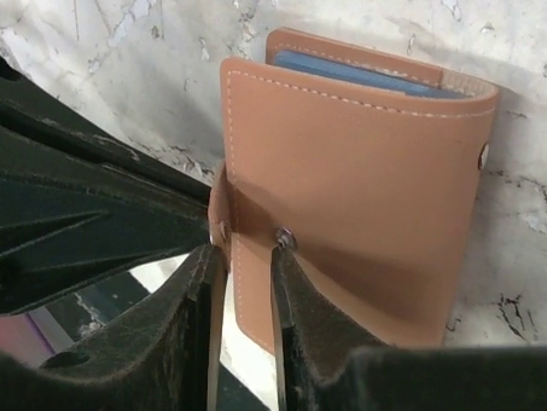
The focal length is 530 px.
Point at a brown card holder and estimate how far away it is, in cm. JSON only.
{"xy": [355, 157], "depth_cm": 13.2}
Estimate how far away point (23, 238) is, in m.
0.157
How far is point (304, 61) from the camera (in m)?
0.151
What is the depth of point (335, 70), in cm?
14.5
